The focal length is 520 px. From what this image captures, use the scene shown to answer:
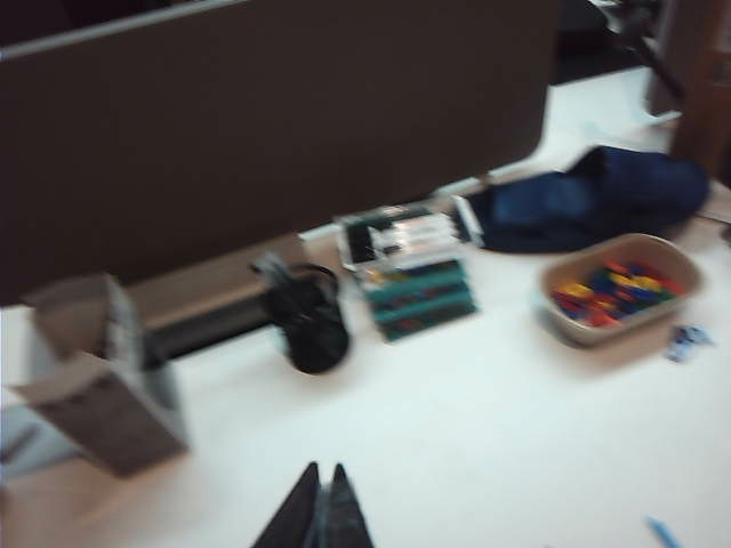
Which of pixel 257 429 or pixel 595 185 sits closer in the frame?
pixel 257 429

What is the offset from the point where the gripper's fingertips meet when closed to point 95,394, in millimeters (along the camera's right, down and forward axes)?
(-243, 70, 376)

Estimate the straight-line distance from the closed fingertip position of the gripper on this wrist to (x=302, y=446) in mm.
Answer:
498

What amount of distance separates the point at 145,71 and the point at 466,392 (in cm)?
49.1

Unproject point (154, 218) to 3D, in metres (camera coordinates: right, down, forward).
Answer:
(-0.283, -0.073, 0.668)

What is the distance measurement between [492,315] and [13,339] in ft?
1.695

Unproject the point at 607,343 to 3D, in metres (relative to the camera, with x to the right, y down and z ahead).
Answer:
(0.270, 0.079, 0.606)

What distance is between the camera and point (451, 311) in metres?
0.661

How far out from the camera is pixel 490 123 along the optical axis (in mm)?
778

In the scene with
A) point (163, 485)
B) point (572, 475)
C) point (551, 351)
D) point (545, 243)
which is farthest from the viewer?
point (545, 243)

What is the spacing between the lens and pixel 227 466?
0.561m

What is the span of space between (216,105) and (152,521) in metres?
0.455

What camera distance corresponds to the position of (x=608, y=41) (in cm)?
113.4

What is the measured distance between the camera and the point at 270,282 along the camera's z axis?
0.602 metres

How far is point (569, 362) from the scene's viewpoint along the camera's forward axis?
0.594 metres

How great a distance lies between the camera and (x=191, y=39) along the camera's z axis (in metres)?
0.547

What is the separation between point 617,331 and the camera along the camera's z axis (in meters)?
0.614

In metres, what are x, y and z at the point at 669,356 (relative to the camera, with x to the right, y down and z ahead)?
(0.329, 0.091, 0.583)

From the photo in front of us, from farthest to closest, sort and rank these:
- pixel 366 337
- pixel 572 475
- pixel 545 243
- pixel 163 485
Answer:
pixel 545 243 > pixel 366 337 > pixel 163 485 > pixel 572 475

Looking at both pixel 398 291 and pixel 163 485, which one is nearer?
pixel 163 485

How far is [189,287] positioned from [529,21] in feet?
1.922

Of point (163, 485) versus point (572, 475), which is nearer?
point (572, 475)

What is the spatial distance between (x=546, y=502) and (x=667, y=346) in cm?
23.8

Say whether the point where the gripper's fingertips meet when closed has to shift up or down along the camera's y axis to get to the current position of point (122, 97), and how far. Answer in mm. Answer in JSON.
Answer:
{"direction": "up", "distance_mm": 229}

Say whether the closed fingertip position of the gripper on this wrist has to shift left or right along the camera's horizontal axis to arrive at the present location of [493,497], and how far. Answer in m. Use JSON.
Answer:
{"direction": "right", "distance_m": 0.124}

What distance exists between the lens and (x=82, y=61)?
52.4 centimetres

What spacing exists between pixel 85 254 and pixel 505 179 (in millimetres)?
628
